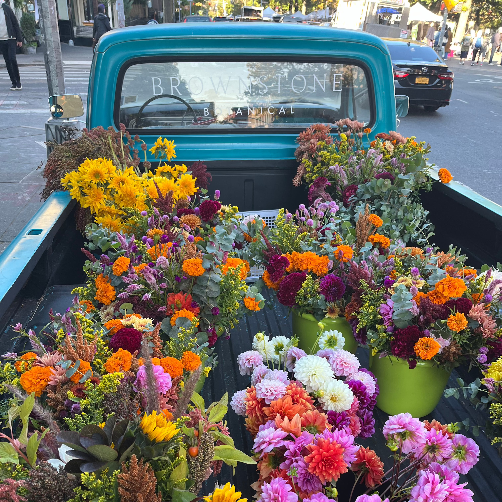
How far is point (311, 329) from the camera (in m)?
1.803
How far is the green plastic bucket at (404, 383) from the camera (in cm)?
162.3
